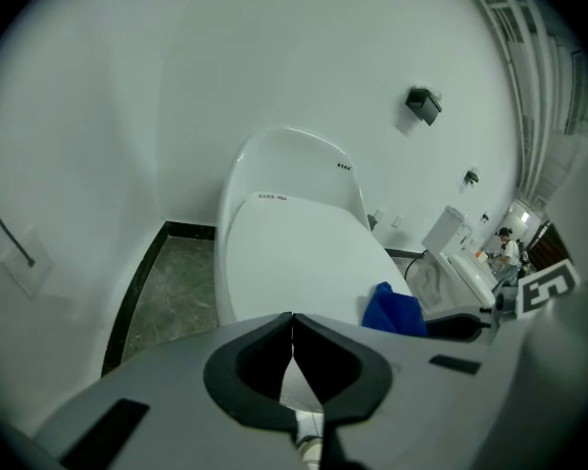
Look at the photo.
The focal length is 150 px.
Can you see the cloth?

Yes

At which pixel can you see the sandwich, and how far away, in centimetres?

This photo doesn't show any sandwich.

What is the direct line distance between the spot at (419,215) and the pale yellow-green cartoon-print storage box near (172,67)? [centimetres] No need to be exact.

This image doesn't seem to have a pale yellow-green cartoon-print storage box in it.

